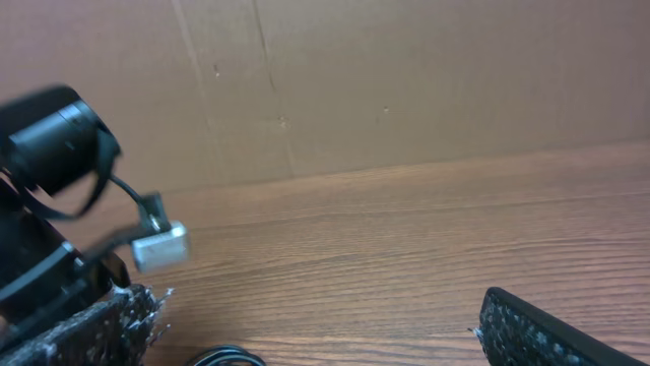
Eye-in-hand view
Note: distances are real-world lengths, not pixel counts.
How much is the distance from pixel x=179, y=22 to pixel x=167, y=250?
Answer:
About 47.2 centimeters.
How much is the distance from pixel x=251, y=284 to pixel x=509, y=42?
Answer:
About 52.9 centimeters.
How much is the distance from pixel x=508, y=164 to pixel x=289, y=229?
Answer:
About 37.8 centimeters.
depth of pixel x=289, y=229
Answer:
About 49.0 centimeters.
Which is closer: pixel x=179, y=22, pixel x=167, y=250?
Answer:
Pixel x=167, y=250.
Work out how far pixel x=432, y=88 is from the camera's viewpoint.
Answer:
About 56.4 centimeters.
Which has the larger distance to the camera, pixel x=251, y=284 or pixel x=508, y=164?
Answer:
Pixel x=508, y=164.
